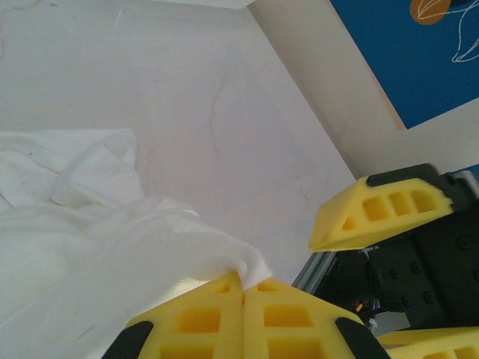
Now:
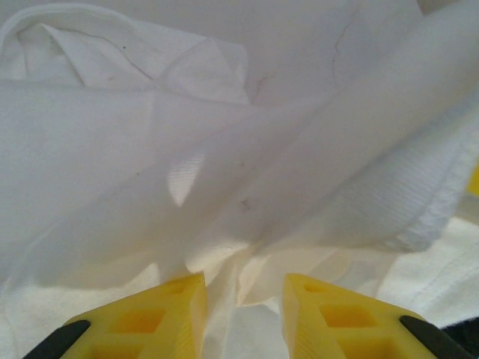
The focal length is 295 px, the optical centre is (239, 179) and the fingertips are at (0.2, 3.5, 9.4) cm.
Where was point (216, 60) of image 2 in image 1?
[108, 157]
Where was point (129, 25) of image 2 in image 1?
[33, 137]
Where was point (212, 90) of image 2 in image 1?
[107, 181]
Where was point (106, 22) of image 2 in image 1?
[12, 140]
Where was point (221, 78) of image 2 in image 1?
[114, 169]
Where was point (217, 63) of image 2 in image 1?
[109, 159]
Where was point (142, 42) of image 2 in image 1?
[45, 148]
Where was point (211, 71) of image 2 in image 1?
[104, 168]
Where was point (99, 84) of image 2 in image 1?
[14, 192]
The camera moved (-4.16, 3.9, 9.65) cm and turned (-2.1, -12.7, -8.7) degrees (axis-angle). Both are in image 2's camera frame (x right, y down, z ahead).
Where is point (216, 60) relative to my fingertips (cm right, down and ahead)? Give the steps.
Same point in image 1: (108, 157)
Lens distortion: small
Corrected for the turn = (108, 157) rotated by (2.1, 12.7, 8.7) degrees = (185, 134)
Parallax in y = 134 - 60 = 74 px
Pixels from centre = 134 - 179 = -45 px
Depth = (focal length * move down - pixels from centre * move ahead) / parallax = (295 * 3.9 - (-45) * 9.65) / 74 = (1150.5 - (-434.25)) / 74 = 1584.75 / 74 = 21.4 cm
Right of the camera = (x - centre x) * depth / focal length = (216 - 239) * 21.4 / 295 = -1.7 cm
Down from the camera = (y - centre y) * depth / focal length = (60 - 179) * 21.4 / 295 = -8.6 cm
From the fingertips = (right, down, depth) - fingertips = (-1.7, -8.6, 21.4) - (0.2, 3.5, 9.4) = (-1.9, -12.1, 12.0) cm
Between the fingers? no
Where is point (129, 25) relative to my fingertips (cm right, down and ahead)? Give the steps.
Same point in image 1: (33, 137)
Lens distortion: small
Corrected for the turn = (33, 137) rotated by (2.1, 12.7, 8.7) degrees = (125, 108)
Parallax in y = 108 - 25 = 83 px
Pixels from centre = 108 - 179 = -71 px
Depth = (focal length * move down - pixels from centre * move ahead) / parallax = (295 * 3.9 - (-71) * 9.65) / 83 = (1150.5 - (-685.15)) / 83 = 1835.65 / 83 = 22.1 cm
Right of the camera ≈ -8.4 cm
Down from the camera ≈ -11.6 cm
From the fingertips = (right, down, depth) - fingertips = (-8.4, -11.6, 22.1) - (0.2, 3.5, 9.4) = (-8.6, -15.1, 12.7) cm
Between the fingers? no
